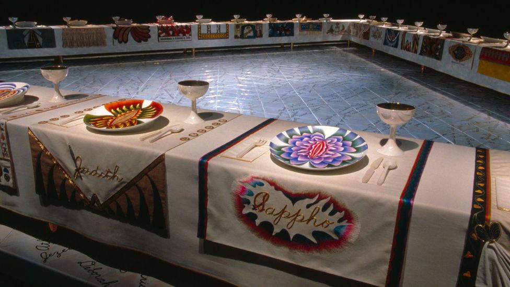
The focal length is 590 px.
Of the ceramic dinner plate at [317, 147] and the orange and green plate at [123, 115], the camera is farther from the orange and green plate.
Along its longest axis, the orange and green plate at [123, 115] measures 0.34 m.
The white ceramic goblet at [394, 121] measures 0.11 m across.
